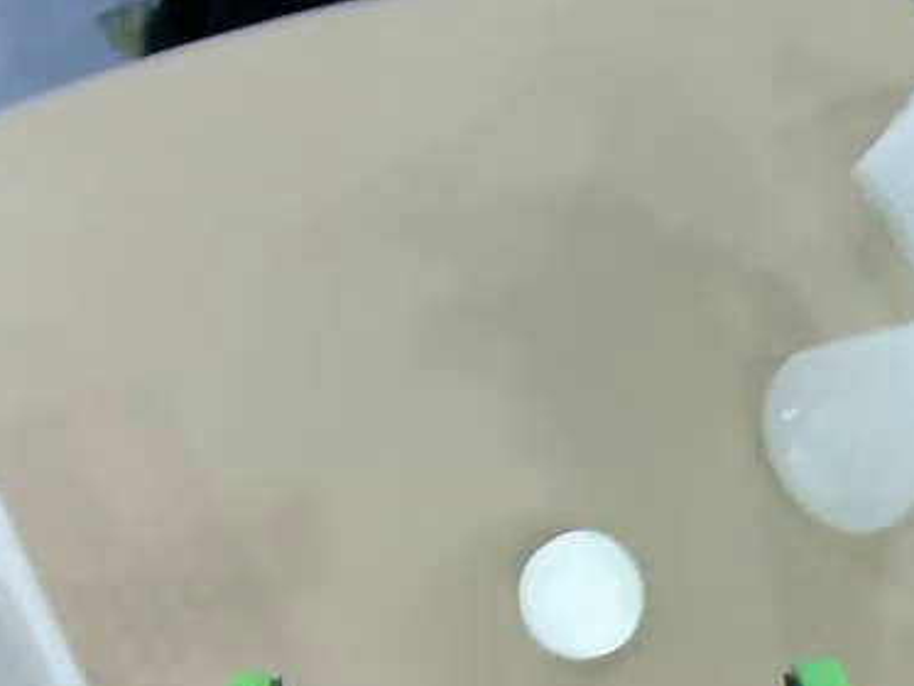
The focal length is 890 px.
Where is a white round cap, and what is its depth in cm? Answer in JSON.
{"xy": [581, 589], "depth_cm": 36.7}
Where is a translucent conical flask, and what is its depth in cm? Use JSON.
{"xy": [876, 415], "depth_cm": 40.1}
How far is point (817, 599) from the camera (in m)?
0.429
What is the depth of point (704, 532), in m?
0.412
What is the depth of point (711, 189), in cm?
49.8
